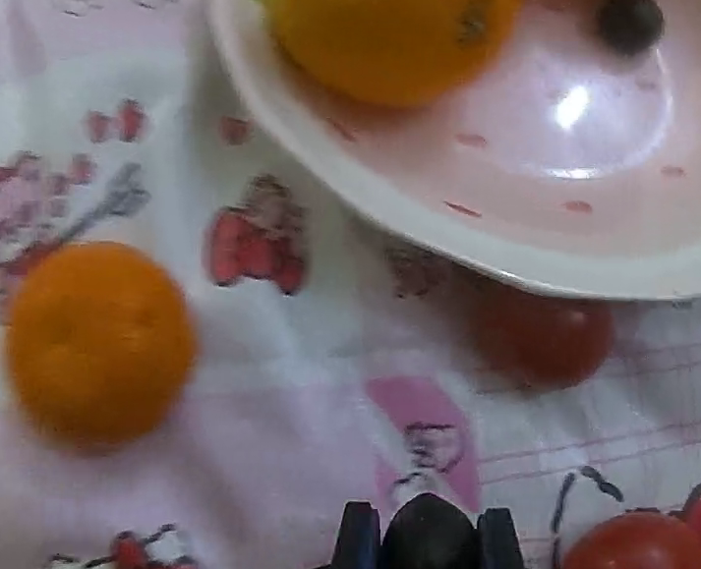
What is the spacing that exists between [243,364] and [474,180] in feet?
0.259

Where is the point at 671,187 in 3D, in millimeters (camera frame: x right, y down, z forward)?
(98, -33, 168)

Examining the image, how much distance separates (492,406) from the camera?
0.484 ft

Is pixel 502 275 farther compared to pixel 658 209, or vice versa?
pixel 658 209

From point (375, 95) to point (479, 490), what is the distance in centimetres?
10.2

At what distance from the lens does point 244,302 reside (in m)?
0.145

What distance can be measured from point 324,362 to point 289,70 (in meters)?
0.076

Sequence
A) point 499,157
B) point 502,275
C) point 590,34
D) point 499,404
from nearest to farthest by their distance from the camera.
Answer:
point 502,275
point 499,404
point 499,157
point 590,34

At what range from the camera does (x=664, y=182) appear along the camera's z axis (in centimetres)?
17.0

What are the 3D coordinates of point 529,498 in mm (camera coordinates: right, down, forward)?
(45, 54, 142)

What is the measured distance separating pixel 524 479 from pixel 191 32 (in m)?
0.152

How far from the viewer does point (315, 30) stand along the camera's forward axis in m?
0.137

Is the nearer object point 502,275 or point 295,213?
point 502,275

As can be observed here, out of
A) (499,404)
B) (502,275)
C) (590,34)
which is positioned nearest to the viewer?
(502,275)

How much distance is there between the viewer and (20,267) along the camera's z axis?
13.8cm

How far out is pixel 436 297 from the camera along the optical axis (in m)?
0.152

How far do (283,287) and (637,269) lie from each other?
0.287 ft

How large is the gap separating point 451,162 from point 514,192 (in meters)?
0.019

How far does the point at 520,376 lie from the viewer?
0.491 feet

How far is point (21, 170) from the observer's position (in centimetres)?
14.3

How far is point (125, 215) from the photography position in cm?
14.6

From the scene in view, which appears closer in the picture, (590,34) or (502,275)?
(502,275)

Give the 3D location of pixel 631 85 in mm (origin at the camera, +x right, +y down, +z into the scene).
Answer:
(93, -71, 184)
